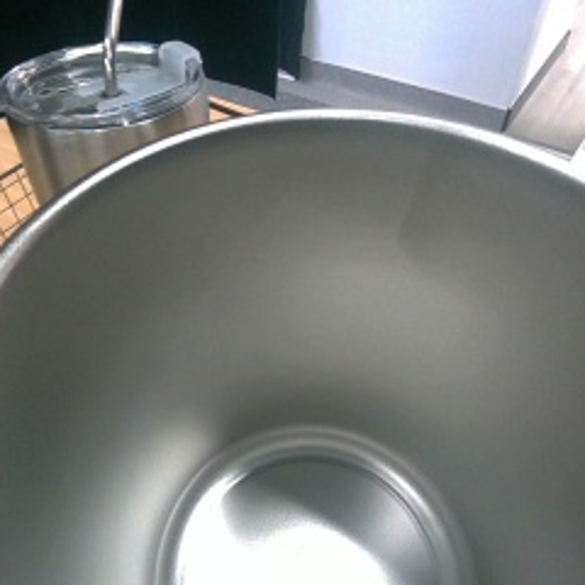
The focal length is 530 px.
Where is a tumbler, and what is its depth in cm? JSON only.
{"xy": [98, 115], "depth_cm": 20.2}
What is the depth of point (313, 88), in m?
2.05
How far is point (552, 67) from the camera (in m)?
2.16
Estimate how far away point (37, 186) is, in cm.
22.7
